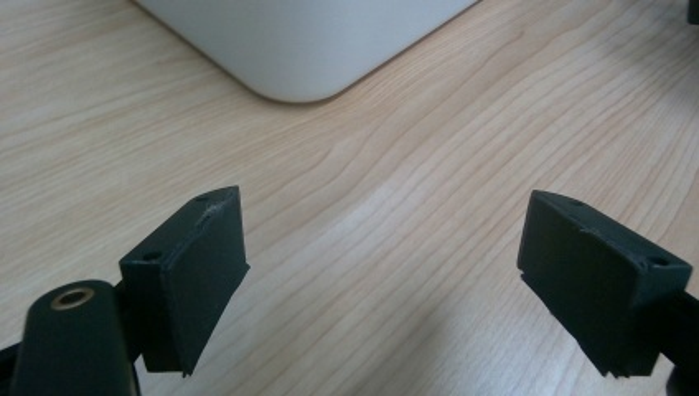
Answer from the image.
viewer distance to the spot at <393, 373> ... 4 in.
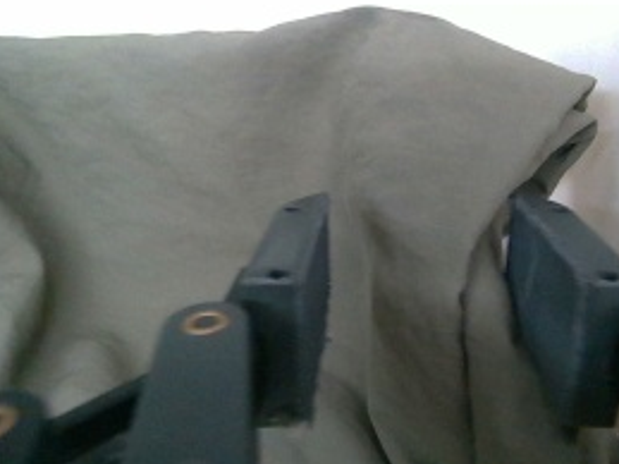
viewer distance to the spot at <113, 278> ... 6 in.
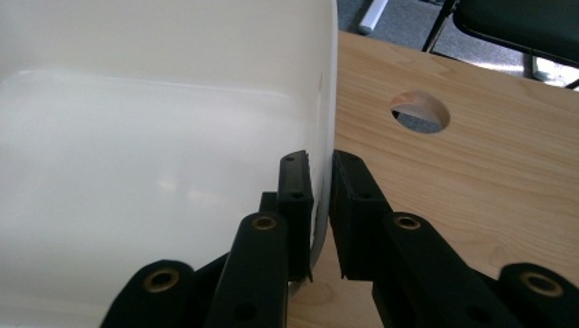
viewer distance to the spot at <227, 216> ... 7 in.
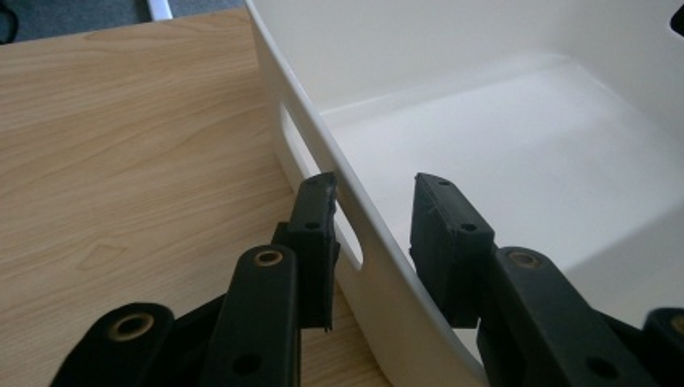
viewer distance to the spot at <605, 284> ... 7 in.
